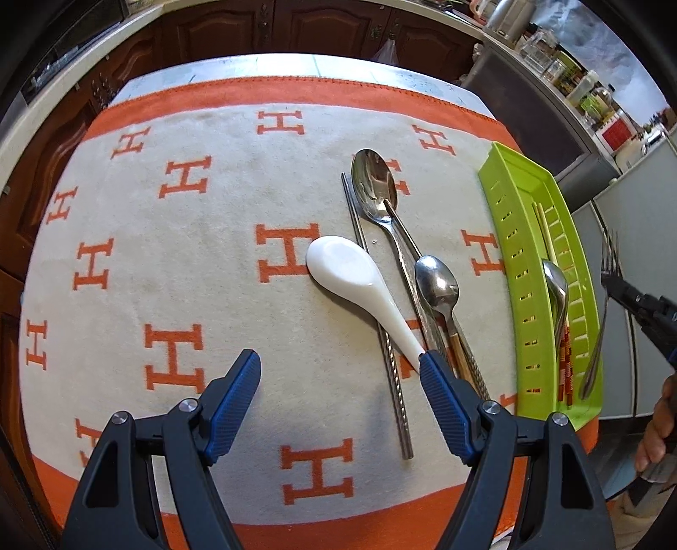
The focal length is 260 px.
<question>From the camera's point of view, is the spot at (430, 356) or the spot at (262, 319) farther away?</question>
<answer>spot at (262, 319)</answer>
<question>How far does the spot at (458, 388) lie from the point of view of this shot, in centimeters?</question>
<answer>8</answer>
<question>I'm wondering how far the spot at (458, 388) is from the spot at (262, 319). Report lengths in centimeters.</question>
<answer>12</answer>
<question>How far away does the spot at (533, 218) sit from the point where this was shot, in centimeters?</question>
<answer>25</answer>
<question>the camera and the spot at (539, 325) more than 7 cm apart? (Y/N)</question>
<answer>Y</answer>
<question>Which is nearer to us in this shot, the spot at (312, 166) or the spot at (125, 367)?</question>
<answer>spot at (125, 367)</answer>
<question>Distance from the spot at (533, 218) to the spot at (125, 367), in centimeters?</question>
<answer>44</answer>
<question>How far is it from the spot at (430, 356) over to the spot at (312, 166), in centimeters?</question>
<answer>18</answer>
